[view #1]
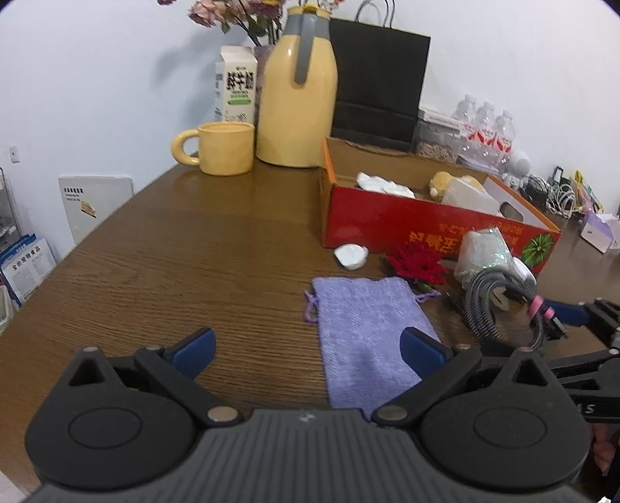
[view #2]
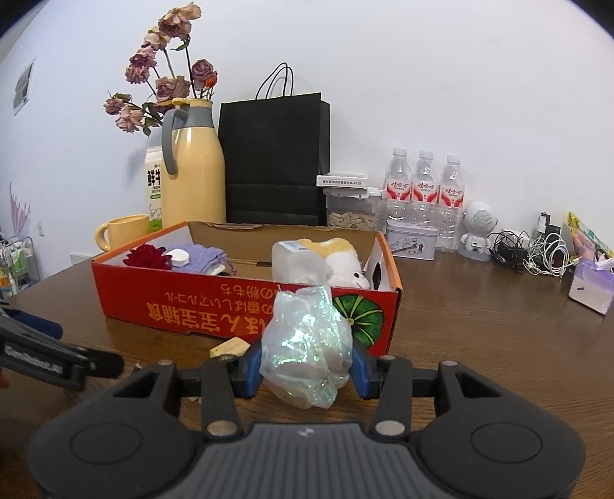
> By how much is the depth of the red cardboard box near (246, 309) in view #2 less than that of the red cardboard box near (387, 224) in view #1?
42 mm.
